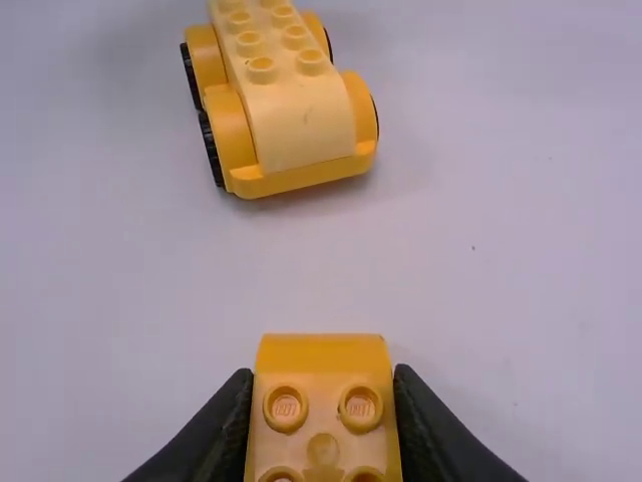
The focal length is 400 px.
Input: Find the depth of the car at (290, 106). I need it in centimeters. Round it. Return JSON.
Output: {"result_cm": 12}
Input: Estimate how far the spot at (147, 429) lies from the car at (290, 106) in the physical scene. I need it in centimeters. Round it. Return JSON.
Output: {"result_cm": 10}
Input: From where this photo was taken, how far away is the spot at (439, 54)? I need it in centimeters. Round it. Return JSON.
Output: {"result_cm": 21}
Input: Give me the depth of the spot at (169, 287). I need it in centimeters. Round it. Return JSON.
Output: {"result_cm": 13}
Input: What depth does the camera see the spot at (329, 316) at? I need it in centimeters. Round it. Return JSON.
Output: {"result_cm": 12}
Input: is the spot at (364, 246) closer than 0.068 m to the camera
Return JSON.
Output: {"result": false}
